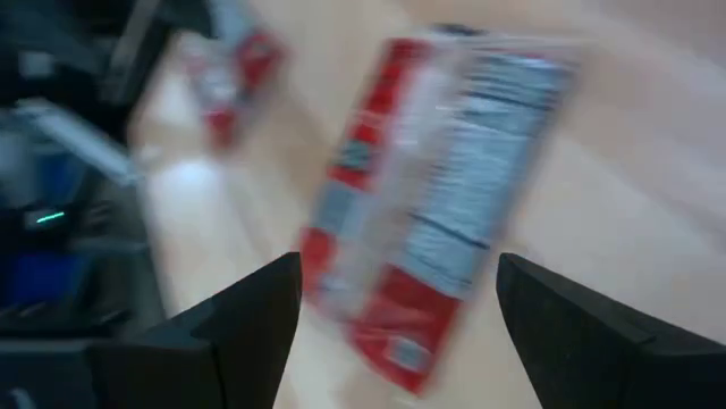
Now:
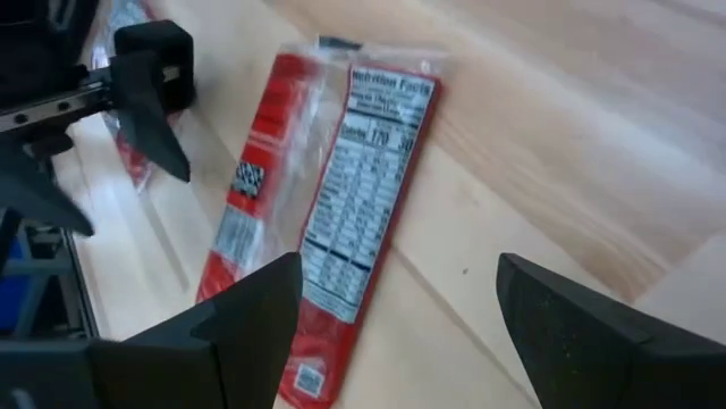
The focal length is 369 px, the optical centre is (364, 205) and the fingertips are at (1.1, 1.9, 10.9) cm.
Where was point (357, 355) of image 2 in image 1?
[459, 330]
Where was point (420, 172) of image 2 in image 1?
[541, 153]
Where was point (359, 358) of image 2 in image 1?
[460, 333]
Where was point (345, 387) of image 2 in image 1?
[441, 362]
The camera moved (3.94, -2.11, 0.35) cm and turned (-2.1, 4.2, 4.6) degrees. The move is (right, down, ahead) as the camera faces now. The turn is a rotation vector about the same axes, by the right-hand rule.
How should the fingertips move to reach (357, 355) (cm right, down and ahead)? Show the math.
In image 1: (459, 330)
Lens distortion: small
With the camera's turn undone = (459, 330) rotated by (2.1, -4.2, -4.6) degrees = (439, 306)
Shift in x = 439 - 357 = 82 px
Pixels from centre = 439 - 364 = 75 px
Depth = (focal length * move right - pixels from centre * move ahead) / shift = (369 * 3.94 - 75 * 0.35) / 82 = (1453.86 - 26.25) / 82 = 1427.61 / 82 = 17.4 cm
Right of the camera = (x - centre x) * depth / focal length = (357 - 364) * 17.4 / 369 = -0.3 cm
Down from the camera = (y - centre y) * depth / focal length = (355 - 205) * 17.4 / 369 = 7.1 cm
From the fingertips = (right, down, depth) - fingertips = (-0.3, 7.1, 17.4) - (1.1, 1.9, 10.9) = (-1.4, 5.2, 6.5) cm
If I closed now, would that point be between the fingertips? no
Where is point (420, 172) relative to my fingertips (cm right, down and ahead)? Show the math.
In image 1: (541, 153)
Lens distortion: small
With the camera's turn undone = (541, 153) rotated by (2.1, -4.2, -4.6) degrees = (505, 128)
Shift in x = 505 - 420 = 85 px
Pixels from centre = 505 - 364 = 141 px
Depth = (focal length * move right - pixels from centre * move ahead) / shift = (369 * 3.94 - 141 * 0.35) / 85 = (1453.86 - 49.35) / 85 = 1404.51 / 85 = 16.5 cm
Right of the camera = (x - centre x) * depth / focal length = (420 - 364) * 16.5 / 369 = 2.5 cm
Down from the camera = (y - centre y) * depth / focal length = (172 - 205) * 16.5 / 369 = -1.5 cm
From the fingertips = (right, down, depth) - fingertips = (2.5, -1.5, 16.5) - (1.1, 1.9, 10.9) = (1.4, -3.4, 5.6) cm
If I closed now, would that point be between the fingertips? no
